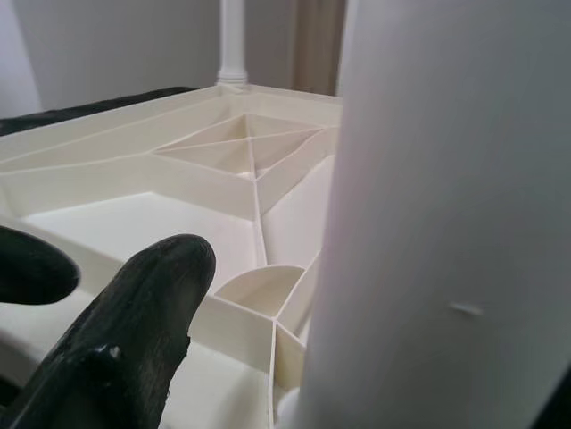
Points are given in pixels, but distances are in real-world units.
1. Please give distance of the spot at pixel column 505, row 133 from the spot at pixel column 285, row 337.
9.2 centimetres
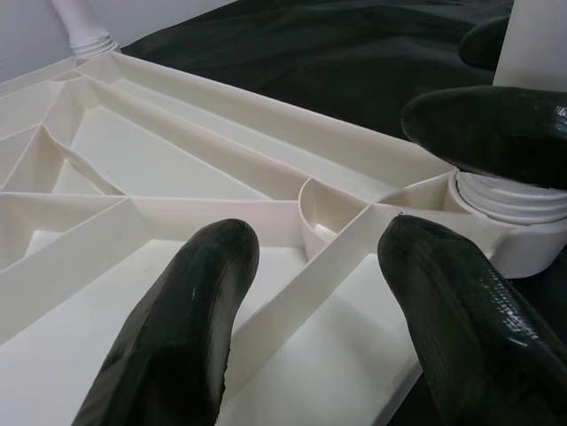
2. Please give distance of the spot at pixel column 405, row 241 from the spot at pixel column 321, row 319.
7.6 centimetres
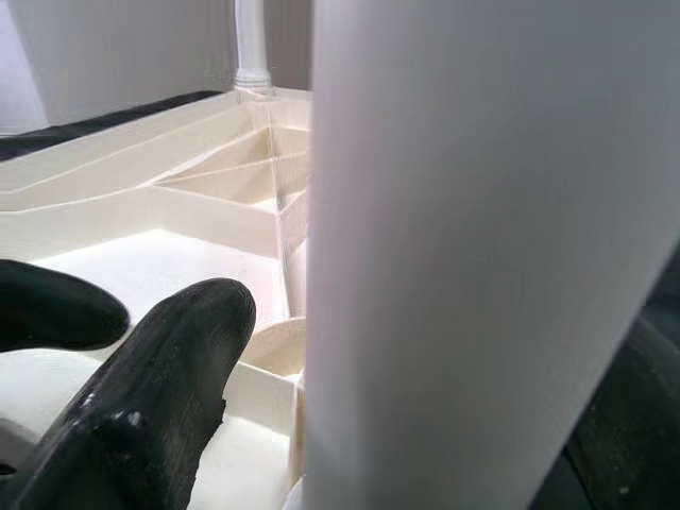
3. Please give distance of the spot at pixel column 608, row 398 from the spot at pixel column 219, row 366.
6.4 centimetres
